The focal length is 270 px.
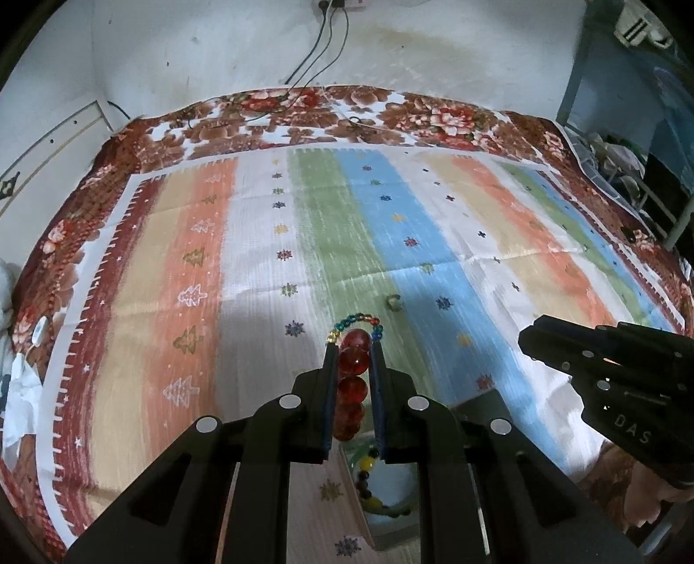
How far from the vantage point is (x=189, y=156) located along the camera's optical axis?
1.877ft

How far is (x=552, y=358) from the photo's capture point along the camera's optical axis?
111mm

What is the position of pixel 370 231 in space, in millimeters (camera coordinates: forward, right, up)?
(419, 37, 79)

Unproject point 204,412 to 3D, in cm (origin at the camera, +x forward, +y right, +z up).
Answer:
(21.9, -14.3, -12.8)

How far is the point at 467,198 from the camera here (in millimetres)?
517

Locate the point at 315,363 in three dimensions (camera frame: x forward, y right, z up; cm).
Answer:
(27.2, -3.3, -8.5)

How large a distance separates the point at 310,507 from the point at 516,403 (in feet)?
0.804

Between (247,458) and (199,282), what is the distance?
13.13 inches

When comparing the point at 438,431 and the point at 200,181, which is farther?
the point at 200,181

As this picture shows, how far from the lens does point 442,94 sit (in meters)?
0.878

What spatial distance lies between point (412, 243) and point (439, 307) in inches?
4.78

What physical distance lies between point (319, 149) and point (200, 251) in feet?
1.294

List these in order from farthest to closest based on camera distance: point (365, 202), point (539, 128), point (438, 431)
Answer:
point (539, 128)
point (365, 202)
point (438, 431)

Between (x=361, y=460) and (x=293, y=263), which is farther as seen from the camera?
(x=293, y=263)

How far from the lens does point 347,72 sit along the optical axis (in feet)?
2.597

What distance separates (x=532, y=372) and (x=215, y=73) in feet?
4.016

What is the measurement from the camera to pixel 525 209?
0.534 m

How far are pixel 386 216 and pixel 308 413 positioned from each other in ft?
1.352

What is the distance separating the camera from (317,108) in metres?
0.765

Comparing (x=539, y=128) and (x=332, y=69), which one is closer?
(x=332, y=69)

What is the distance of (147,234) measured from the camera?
1.263 feet

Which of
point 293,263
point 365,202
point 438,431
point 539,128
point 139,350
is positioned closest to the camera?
point 438,431

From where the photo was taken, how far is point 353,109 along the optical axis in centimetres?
78.0
